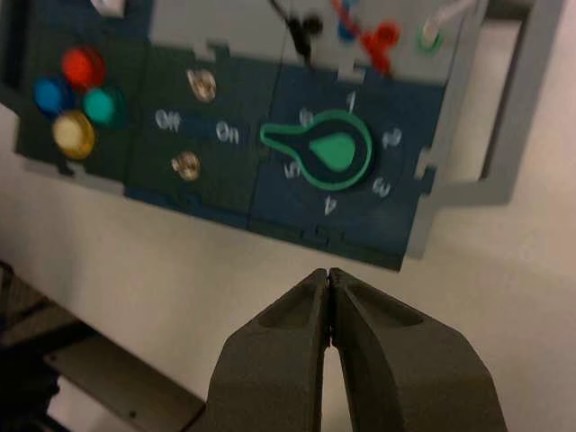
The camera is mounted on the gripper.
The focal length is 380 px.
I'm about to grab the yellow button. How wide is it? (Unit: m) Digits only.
0.03
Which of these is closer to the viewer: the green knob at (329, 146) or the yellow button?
green knob
